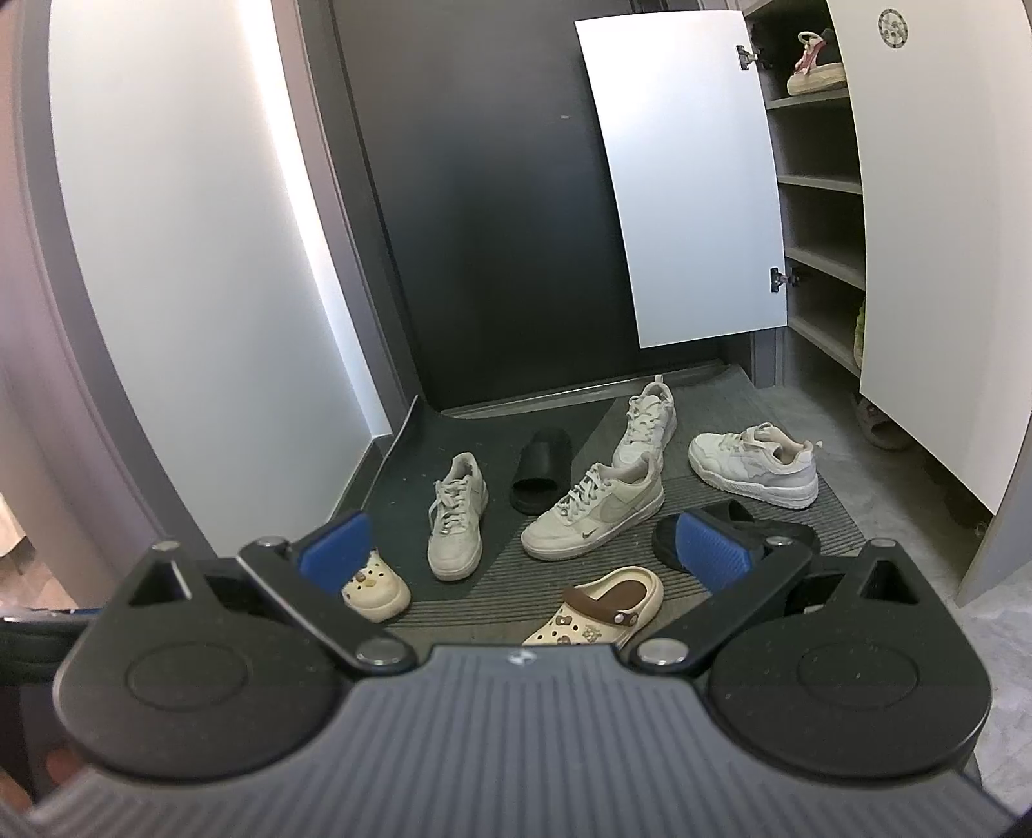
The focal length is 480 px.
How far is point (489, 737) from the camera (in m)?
0.042
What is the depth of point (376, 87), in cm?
102.4
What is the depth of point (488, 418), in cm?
132.5
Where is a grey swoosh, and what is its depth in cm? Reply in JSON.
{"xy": [594, 510], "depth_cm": 80.6}
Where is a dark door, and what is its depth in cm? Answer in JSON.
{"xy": [491, 213], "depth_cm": 117.9}
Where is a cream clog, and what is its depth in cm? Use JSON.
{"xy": [600, 613], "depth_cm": 59.5}
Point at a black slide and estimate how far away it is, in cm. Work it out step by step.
Position in the image: (542, 469)
Edges: (517, 464), (571, 480)
Span in the image = √((571 − 517)² + (480 − 464)²) = 56 px
Actual span ≈ 11.8 cm
Depth = focal length × actual span ÷ span in the image = 480 × 11.8 ÷ 56 = 101.1 cm
